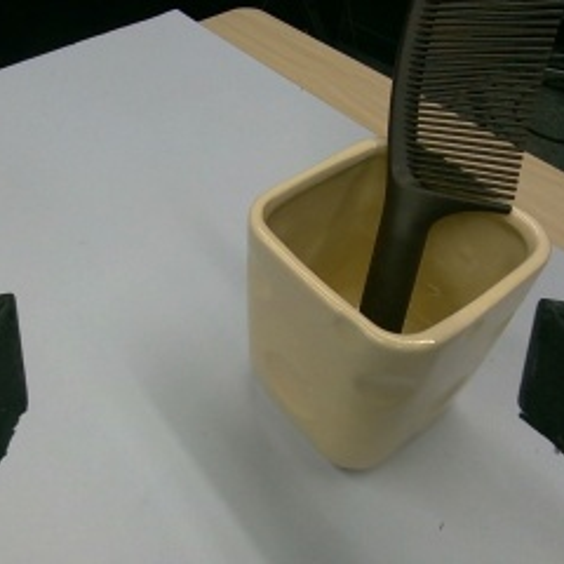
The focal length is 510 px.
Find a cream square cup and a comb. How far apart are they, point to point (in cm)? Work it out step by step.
Cream square cup: at (360, 381), depth ≈ 16.5 cm
Comb: at (475, 43), depth ≈ 16.5 cm
Offset across the image ≈ 11.6 cm
Depth offset = 16.5 − 16.5 = 0.0 cm
Straight-line distance = √(offset across the image² + depth offset²) = √(11.6² + 0.0²) = 11.6 cm
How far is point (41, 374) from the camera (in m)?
0.267
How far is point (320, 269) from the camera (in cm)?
24.2
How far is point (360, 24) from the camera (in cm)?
163.9
